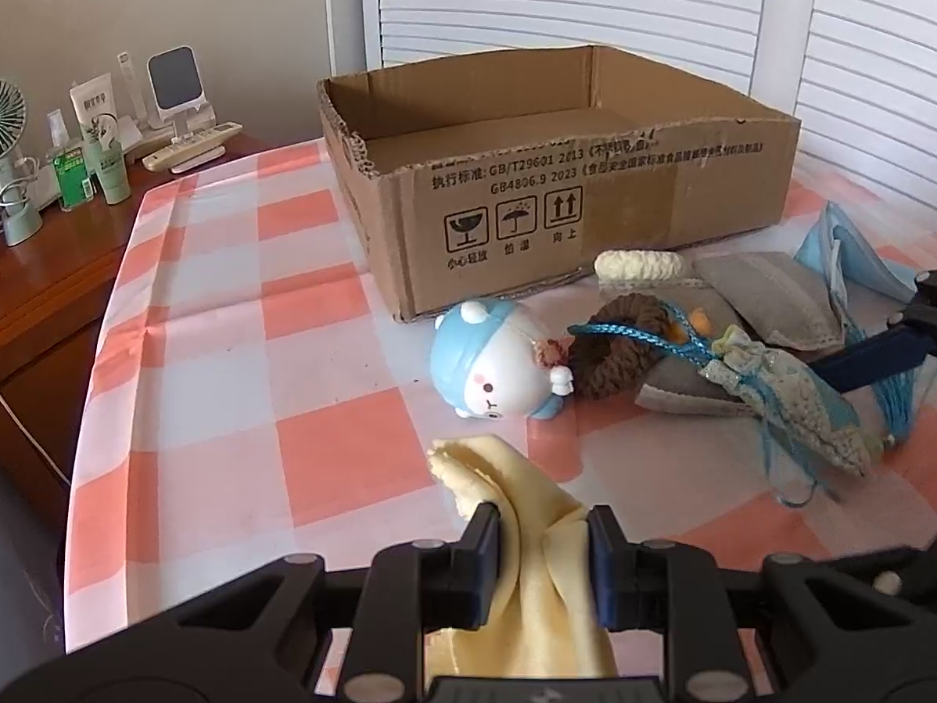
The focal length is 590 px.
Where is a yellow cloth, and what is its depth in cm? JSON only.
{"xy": [541, 629], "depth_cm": 12.5}
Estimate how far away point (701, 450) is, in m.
0.213
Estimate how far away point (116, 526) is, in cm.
17.1
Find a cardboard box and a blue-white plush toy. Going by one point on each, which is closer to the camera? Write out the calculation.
Cardboard box: at (489, 173), depth ≈ 23.2 cm
Blue-white plush toy: at (493, 357), depth ≈ 19.7 cm
Comparison: 19.7 < 23.2
Answer: blue-white plush toy
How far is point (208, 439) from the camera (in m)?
0.210
